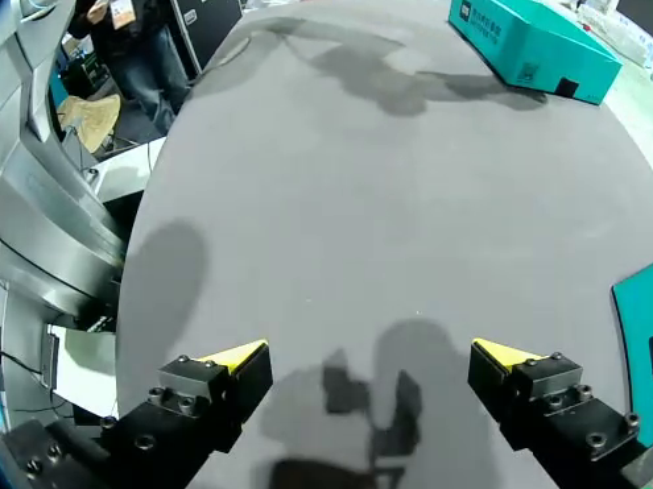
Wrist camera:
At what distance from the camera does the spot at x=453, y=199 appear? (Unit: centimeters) approx. 28.4 centimeters
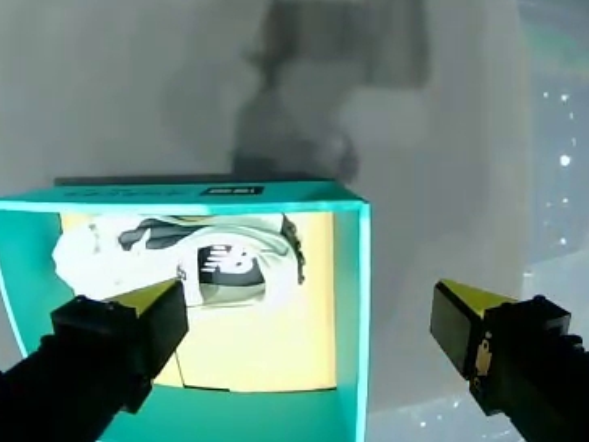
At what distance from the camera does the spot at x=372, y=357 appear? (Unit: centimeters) approx. 43.8 centimeters
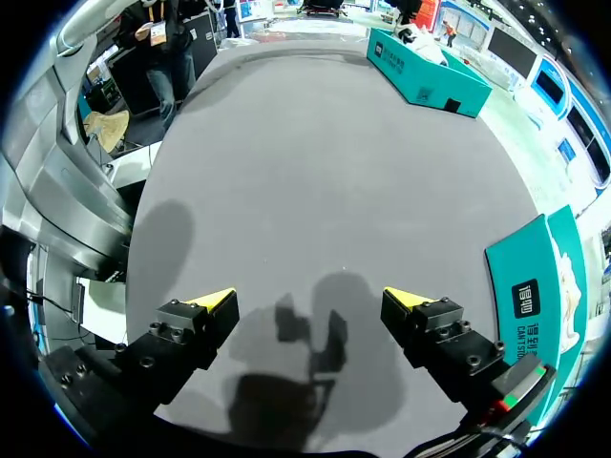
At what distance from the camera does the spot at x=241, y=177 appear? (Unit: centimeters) approx. 30.7 centimeters
